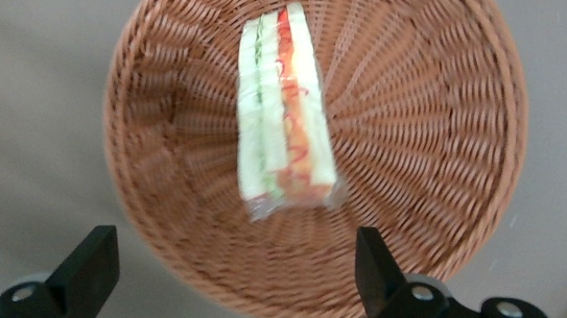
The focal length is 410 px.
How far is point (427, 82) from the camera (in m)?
0.312
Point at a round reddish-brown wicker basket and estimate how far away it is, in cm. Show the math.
Position in the image: (424, 35)
Edges: (124, 200), (506, 29)
Apparent size = √((506 - 124)² + (200 - 29)²) = 419 px
Physical size ≈ 28.9 cm
Distance = focal length · physical size / apparent size = 410 · 28.9 / 419 = 28.3 cm
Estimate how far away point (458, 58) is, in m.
0.296
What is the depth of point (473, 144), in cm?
30.0
